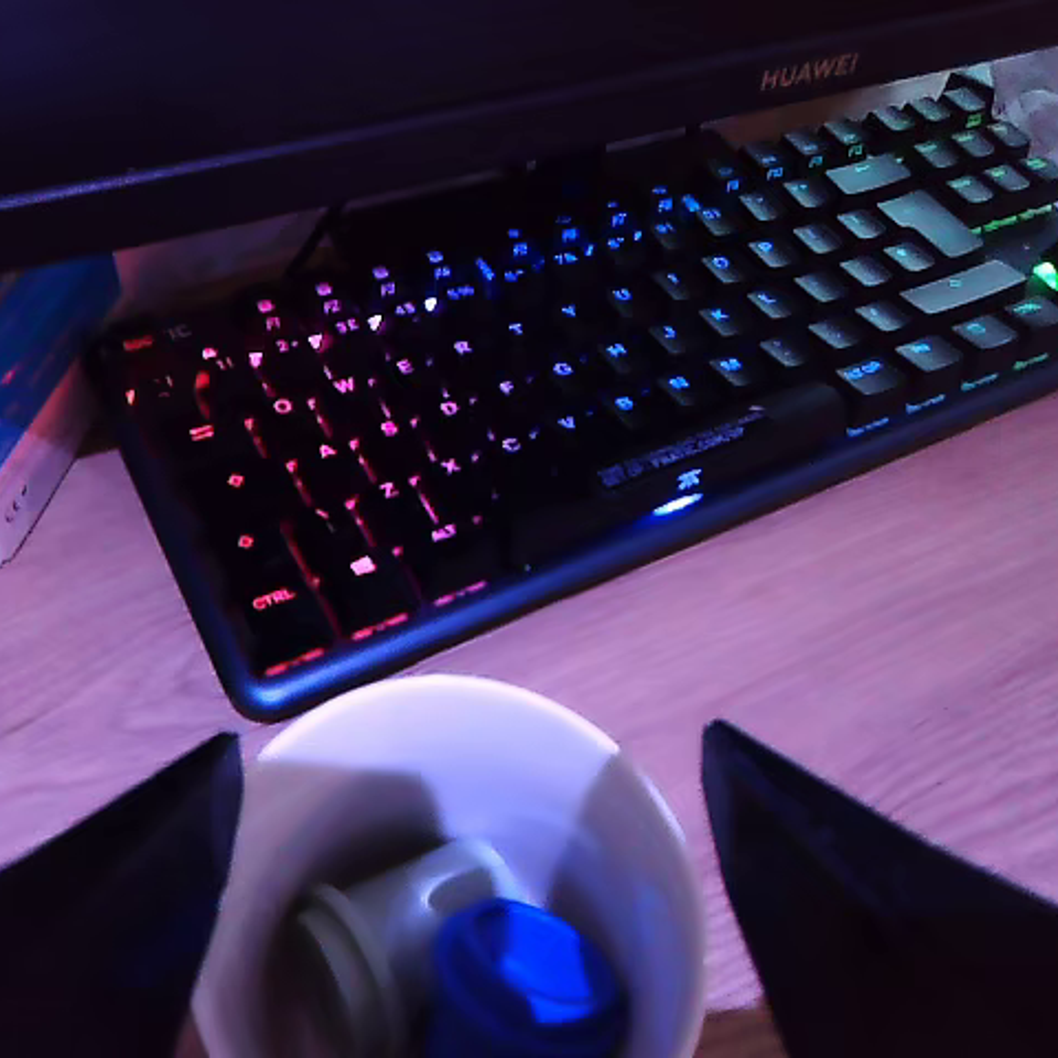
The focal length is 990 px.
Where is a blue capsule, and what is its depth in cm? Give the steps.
Location: (519, 979)
Edge pixels: (433, 978), (618, 978)
Apparent size = 618 − 433 = 185 px
True size ≈ 3.4 cm
Distance from the camera = focal length × true size ÷ apparent size = 990 × 3.4 ÷ 185 = 18.2 cm
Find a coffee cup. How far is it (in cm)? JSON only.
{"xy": [642, 849], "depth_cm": 17.3}
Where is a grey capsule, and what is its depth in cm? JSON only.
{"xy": [369, 924], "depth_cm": 19.5}
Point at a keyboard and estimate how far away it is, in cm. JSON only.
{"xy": [642, 375], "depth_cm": 29.4}
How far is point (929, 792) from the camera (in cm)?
25.8
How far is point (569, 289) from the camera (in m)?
0.312
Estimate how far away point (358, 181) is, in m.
0.225
